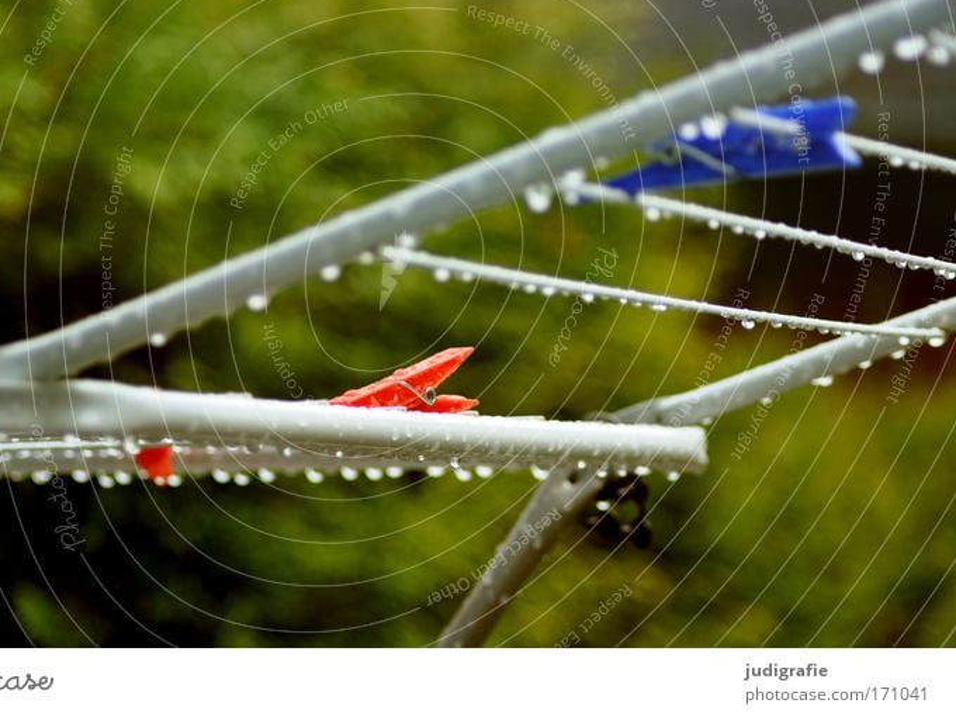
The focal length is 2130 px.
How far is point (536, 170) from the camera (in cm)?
54.5
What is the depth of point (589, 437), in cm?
64.0
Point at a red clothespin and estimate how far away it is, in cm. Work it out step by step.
Location: (415, 387)
Endpoints: (332, 404), (474, 350)
Apparent size = sqrt((474 - 332)**2 + (404 - 350)**2) = 152 px
Actual size ~ 4.5 cm
Distance = focal length * actual size / apparent size = 2130 * 4.5 / 152 = 63.1 cm
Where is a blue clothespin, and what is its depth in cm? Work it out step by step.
Location: (748, 145)
Endpoints: (602, 182), (849, 123)
Apparent size = sqrt((849 - 602)**2 + (182 - 123)**2) = 254 px
Actual size ~ 7.5 cm
Distance = focal length * actual size / apparent size = 2130 * 7.5 / 254 = 62.9 cm
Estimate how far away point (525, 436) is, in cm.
61.7
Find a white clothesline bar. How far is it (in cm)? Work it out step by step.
Location: (651, 297)
Endpoints: (381, 250), (942, 343)
Apparent size = sqrt((942 - 381)**2 + (343 - 250)**2) = 569 px
Actual size ~ 17.8 cm
Distance = focal length * actual size / apparent size = 2130 * 17.8 / 569 = 66.6 cm
